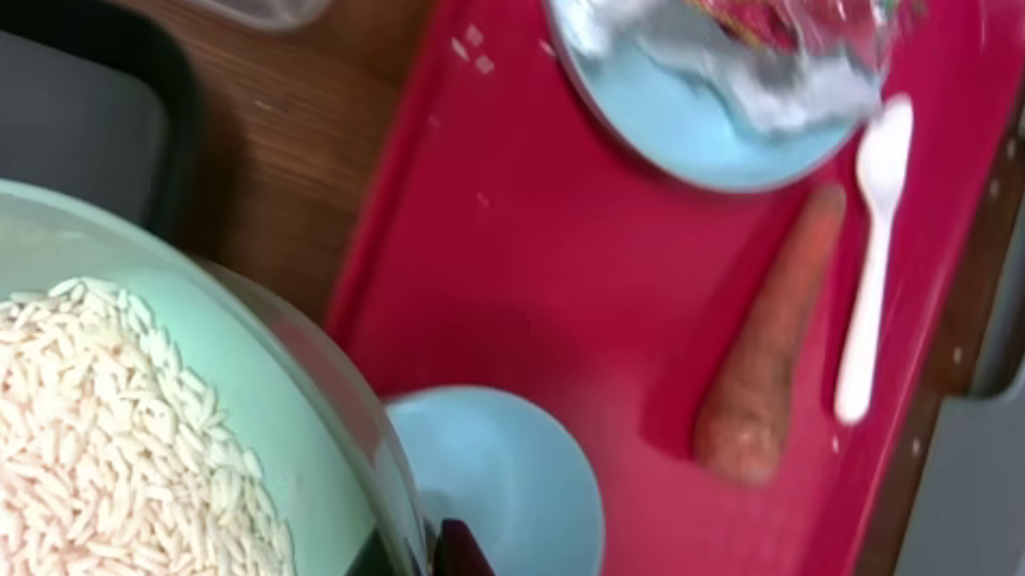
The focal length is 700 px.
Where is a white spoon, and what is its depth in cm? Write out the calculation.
Position in the image: (882, 162)
Endpoints: (843, 422), (891, 99)
Size in the image = sqrt((891 - 843)^2 + (422 - 99)^2) = 327 px
Actual size ≈ 15.9 cm
Distance = focal length * actual size / size in the image = 700 * 15.9 / 327 = 34.0 cm
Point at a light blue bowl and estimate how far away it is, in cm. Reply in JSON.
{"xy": [495, 456], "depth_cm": 26.7}
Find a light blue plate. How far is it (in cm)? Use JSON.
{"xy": [667, 112], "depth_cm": 29.5}
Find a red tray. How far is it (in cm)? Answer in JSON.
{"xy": [551, 280], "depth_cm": 29.0}
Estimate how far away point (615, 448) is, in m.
0.311
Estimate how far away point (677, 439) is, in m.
0.322
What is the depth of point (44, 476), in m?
0.106
